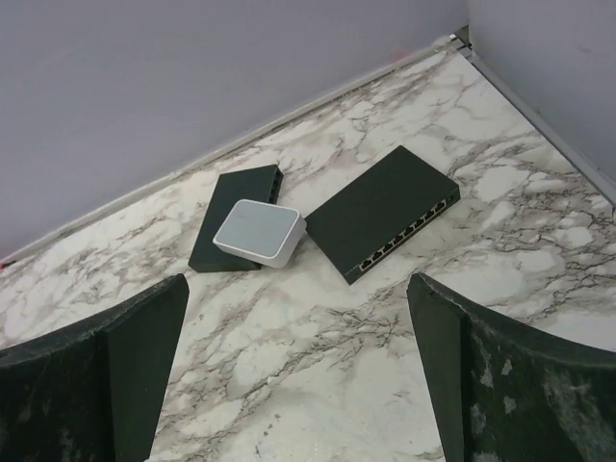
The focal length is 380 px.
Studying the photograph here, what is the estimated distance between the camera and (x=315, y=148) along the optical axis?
1.861 ft

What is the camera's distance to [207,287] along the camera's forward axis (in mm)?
498

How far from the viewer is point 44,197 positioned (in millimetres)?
688

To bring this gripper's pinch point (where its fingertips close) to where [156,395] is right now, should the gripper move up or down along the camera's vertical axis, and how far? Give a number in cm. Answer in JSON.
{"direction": "down", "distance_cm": 3.2}

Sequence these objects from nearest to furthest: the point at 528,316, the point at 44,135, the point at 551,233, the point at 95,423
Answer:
the point at 95,423, the point at 528,316, the point at 551,233, the point at 44,135

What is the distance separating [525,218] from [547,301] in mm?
92

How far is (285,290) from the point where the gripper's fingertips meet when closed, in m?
0.303

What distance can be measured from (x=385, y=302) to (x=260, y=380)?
6.10 inches

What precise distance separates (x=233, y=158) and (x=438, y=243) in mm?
382

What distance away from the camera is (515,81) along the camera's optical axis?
502mm

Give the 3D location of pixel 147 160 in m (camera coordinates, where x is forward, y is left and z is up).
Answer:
(0.673, 0.293, 0.132)

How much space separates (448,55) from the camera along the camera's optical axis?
568 mm

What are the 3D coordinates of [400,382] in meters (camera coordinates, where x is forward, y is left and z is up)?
(0.342, -0.082, -0.135)

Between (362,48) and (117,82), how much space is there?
0.378 meters

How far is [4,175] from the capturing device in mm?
637

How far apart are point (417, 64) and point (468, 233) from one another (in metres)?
0.322

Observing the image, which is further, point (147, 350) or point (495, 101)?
point (495, 101)

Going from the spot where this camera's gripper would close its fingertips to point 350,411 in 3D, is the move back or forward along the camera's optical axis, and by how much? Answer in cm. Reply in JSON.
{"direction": "forward", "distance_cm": 19.6}

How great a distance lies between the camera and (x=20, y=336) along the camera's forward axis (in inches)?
23.43

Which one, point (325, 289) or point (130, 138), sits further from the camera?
point (130, 138)

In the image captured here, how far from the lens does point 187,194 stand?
63.0cm

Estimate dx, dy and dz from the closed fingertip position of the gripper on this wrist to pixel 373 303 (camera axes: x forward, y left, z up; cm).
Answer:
(24.5, -7.1, -5.3)

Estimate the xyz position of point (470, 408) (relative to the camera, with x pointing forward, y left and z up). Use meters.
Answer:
(0.090, -0.038, -0.042)

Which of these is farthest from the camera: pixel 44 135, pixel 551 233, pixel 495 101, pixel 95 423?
pixel 44 135

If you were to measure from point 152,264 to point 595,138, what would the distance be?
0.582 metres

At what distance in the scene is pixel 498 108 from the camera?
1.555ft
